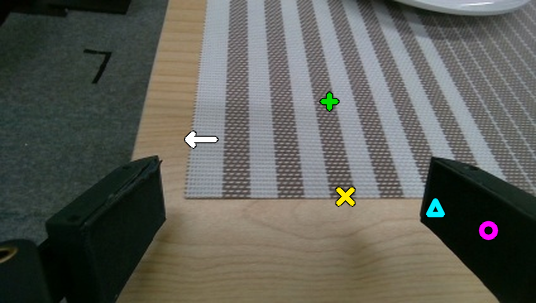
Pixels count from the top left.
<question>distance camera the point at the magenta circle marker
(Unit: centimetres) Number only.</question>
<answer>6.7</answer>
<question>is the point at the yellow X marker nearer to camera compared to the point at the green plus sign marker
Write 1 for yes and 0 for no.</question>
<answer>1</answer>
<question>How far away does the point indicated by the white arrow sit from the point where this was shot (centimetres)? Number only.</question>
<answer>12.4</answer>
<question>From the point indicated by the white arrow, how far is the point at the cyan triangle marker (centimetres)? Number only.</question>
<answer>9.9</answer>
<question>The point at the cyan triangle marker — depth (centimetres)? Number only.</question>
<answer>8.4</answer>
